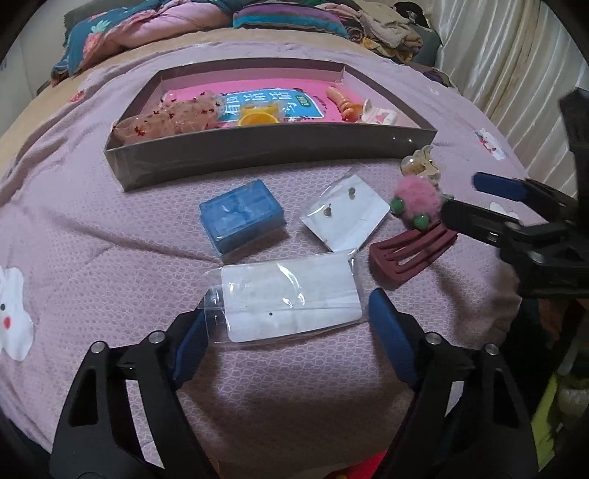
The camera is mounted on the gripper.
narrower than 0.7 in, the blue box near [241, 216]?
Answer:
no
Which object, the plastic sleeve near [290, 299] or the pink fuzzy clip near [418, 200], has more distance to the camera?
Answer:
the pink fuzzy clip
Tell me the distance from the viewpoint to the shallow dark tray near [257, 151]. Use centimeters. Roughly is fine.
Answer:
15 cm
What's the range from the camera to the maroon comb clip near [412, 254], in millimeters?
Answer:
145 mm
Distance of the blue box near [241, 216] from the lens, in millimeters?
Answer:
117 mm
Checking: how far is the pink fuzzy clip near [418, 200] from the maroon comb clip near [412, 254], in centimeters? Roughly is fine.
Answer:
4 cm
